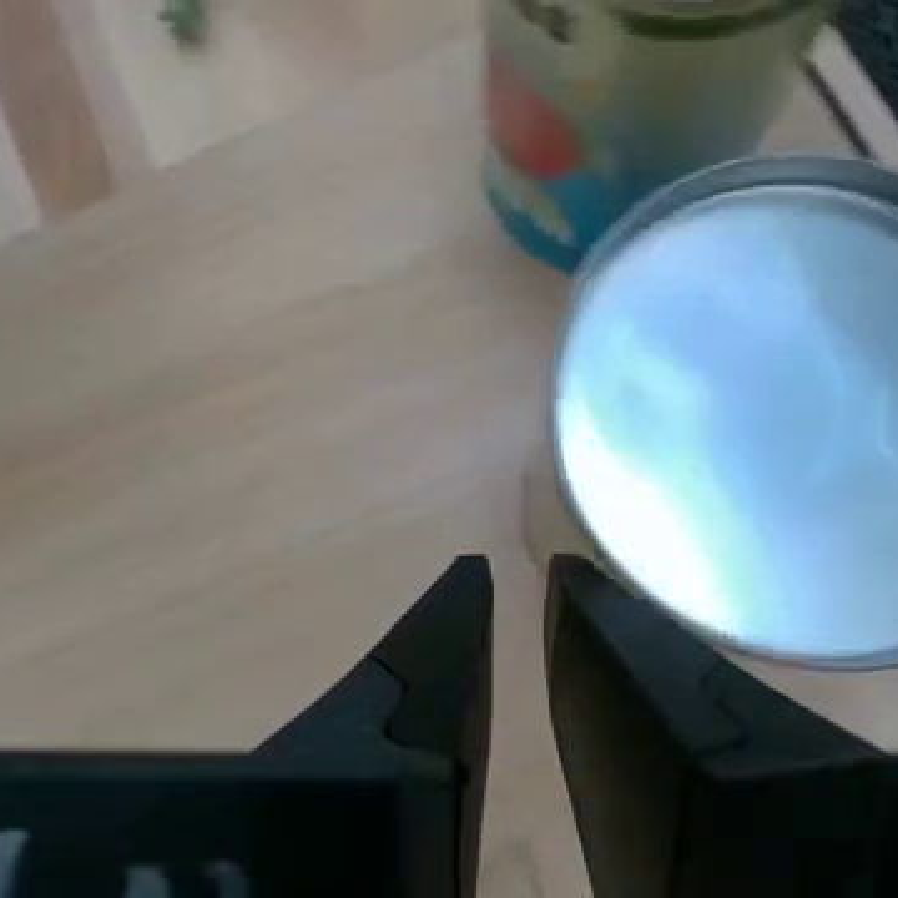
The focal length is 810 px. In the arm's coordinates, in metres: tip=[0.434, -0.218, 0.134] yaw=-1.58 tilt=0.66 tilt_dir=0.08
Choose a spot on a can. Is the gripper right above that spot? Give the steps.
Can: pixel (637, 86)
Going straight down, the gripper lands at: (511, 637)
Error right in the picture: about 0.021 m
Error up in the picture: about 0.085 m
Picture right, in the arm's axes = (cos(yaw), sin(yaw)) = (cos(-1.58), sin(-1.58)) = (-0.009, -1.000)
Picture up, in the arm's axes = (-sin(yaw), cos(yaw)) = (1.000, -0.009)
Move = error right * picture right + error up * picture up = 0.021 * (-0.009, -1.000) + 0.085 * (1.000, -0.009) = (0.085, -0.022) m
Goal = tip + move = (0.434, -0.218) + (0.085, -0.022) = (0.519, -0.240) m
Length of the move = sqrt(0.085^2 + (-0.022)^2) = 0.088 m
Lined up (within 0.02 m)? 0.088 >= 0.02, so no
